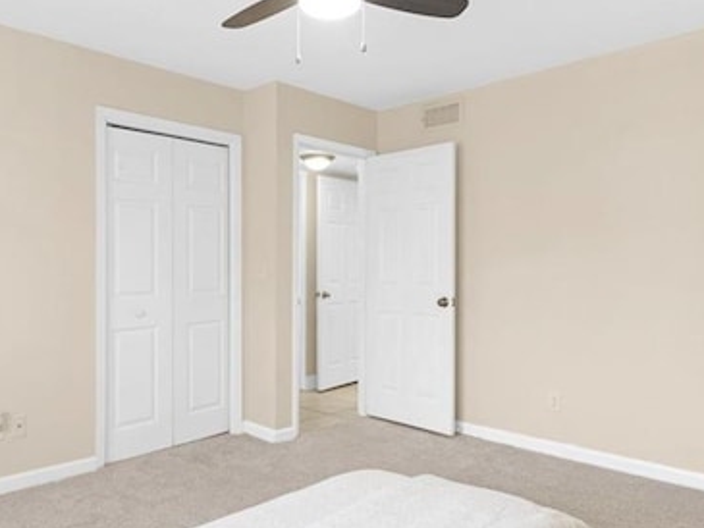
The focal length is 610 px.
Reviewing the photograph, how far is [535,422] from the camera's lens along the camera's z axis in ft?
13.2

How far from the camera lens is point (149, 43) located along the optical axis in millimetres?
3420

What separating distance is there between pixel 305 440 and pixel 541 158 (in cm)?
245

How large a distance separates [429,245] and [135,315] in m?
2.08

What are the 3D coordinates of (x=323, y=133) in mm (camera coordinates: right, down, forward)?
(-221, -955, 4485)

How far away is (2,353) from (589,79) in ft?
12.1

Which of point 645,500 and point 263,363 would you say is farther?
point 263,363

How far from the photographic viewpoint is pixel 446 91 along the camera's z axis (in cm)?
441

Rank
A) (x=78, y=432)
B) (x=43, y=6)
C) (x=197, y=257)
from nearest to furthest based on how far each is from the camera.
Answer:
(x=43, y=6) < (x=78, y=432) < (x=197, y=257)

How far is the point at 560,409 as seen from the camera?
3.90 m

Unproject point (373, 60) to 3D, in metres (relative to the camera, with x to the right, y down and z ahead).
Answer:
(0.12, -1.24, 3.75)

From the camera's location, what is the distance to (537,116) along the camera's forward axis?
4016 mm

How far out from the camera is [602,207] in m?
3.74

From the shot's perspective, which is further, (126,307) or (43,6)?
(126,307)

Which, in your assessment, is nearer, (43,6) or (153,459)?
(43,6)

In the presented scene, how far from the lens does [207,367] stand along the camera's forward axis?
4.22m

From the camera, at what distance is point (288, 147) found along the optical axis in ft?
13.9

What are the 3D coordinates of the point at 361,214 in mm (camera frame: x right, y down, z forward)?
(68, -392, 4900)

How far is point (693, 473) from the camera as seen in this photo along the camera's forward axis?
11.1ft

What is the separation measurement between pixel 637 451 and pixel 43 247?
11.7ft

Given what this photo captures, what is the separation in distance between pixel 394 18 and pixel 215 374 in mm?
2619

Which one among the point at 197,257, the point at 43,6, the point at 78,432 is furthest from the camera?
the point at 197,257

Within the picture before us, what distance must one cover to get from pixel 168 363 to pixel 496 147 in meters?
2.65
